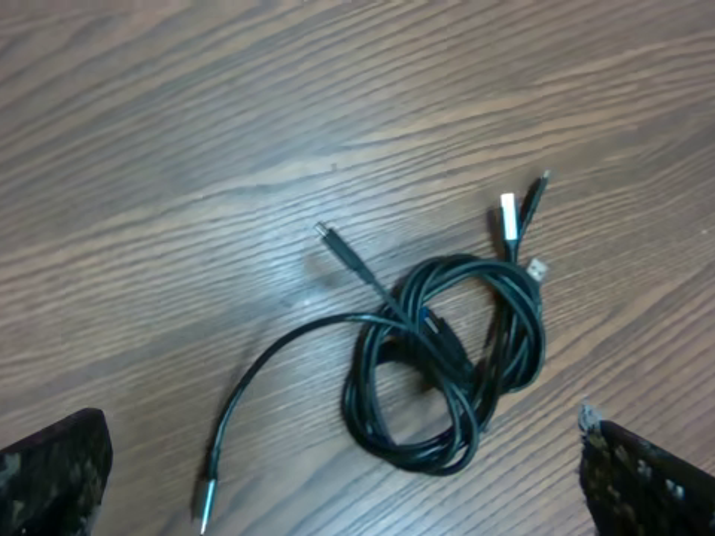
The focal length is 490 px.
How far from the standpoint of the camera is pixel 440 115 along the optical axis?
316 millimetres

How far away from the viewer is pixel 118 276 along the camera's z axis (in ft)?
0.88

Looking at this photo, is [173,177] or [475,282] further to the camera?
[475,282]

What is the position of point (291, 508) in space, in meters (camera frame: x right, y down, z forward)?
(-0.037, 0.135, 0.271)

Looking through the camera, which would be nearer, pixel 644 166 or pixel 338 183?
pixel 338 183

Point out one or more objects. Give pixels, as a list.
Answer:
- cables (441, 350)

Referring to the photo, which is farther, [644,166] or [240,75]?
[644,166]

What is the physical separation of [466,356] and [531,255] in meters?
0.09

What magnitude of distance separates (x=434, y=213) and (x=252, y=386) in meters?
0.15

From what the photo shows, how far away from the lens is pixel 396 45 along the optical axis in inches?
12.47

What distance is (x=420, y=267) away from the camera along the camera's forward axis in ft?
0.90

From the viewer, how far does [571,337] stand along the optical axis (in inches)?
12.38

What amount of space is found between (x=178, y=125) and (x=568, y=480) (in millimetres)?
323

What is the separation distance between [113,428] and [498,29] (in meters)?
0.35

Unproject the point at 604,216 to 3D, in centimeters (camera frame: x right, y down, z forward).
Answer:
(16.8, -3.5, 33.0)

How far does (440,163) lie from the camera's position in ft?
1.02

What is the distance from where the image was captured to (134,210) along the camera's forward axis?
27.4 centimetres

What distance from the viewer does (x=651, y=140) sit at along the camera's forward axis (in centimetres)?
34.4
